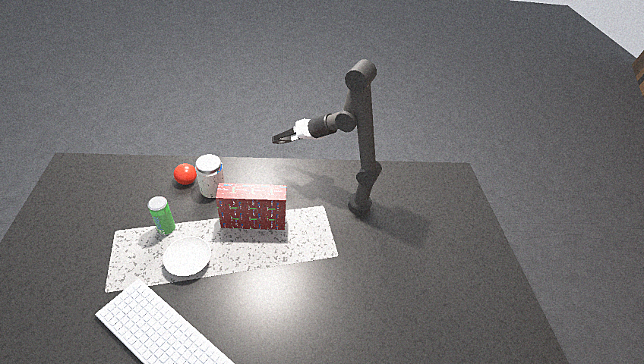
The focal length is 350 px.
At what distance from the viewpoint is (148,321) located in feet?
3.016

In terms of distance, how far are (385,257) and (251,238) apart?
1.435 ft

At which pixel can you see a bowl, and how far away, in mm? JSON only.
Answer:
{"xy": [187, 255], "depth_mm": 1065}

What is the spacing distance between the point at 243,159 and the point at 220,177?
0.207 metres

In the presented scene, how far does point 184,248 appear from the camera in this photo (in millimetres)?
1079

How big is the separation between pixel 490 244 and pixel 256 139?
1786 mm

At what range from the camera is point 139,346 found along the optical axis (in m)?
0.874

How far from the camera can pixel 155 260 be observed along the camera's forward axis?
1049mm

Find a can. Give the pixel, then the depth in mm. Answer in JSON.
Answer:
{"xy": [162, 214], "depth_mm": 1036}

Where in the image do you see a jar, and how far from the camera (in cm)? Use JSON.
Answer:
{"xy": [209, 174], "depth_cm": 113.8}

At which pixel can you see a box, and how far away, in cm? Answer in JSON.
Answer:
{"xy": [251, 205], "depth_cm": 106.7}

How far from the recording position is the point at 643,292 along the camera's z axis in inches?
80.55

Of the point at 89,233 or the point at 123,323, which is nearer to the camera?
the point at 123,323

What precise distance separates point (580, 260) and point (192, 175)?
2.288 meters

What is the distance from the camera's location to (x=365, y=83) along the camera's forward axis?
0.899 m

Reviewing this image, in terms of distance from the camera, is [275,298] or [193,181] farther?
[193,181]

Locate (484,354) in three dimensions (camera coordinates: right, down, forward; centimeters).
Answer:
(44.9, 47.6, 97.0)

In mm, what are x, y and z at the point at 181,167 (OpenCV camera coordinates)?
(-485, -48, 1212)

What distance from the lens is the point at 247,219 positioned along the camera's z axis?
111.8 cm

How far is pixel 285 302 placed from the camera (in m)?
1.008

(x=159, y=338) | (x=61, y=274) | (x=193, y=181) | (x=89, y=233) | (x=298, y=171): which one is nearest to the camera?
(x=159, y=338)
